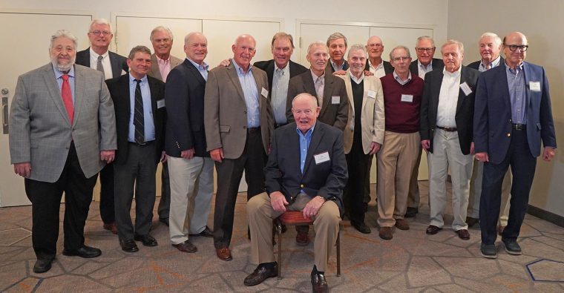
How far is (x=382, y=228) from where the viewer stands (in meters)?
4.09

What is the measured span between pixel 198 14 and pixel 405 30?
274 centimetres

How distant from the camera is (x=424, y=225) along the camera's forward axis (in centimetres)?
439

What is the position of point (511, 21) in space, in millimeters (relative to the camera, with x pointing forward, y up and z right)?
(4969, 1366, 2517)

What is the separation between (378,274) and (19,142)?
8.74 ft

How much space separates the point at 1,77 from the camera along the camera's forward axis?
16.3 ft

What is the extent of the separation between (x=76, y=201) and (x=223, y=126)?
49.6 inches

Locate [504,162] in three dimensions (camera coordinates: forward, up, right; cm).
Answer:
(351, -13, 172)

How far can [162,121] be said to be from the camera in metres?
3.73

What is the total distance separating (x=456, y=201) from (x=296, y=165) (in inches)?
69.2

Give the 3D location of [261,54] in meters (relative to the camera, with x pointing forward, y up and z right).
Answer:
(5.64, 1.15, -0.25)

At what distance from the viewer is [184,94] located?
11.2 ft

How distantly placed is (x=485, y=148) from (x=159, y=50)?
2956 mm

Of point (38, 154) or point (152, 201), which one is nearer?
point (38, 154)

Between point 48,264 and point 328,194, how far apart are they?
210 cm

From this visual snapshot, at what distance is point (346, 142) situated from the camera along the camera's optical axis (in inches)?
156

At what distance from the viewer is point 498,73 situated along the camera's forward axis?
11.5 feet

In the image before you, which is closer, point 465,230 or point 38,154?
point 38,154

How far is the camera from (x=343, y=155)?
3.19 m

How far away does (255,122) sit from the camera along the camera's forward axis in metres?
3.54
